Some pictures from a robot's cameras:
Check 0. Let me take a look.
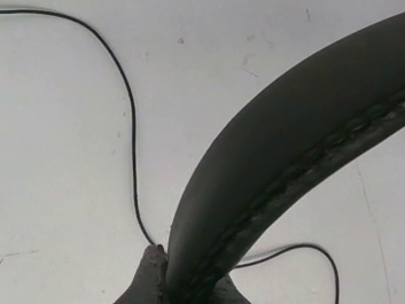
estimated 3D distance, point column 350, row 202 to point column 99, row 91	8.6 inches.
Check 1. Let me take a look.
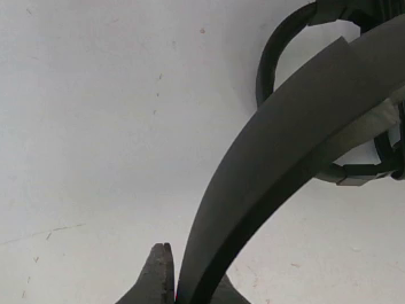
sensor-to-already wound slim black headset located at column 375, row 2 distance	16.5 inches.
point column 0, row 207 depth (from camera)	14.4 inches.
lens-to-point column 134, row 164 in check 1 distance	15.4 inches.
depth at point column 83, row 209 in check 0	14.5 inches.
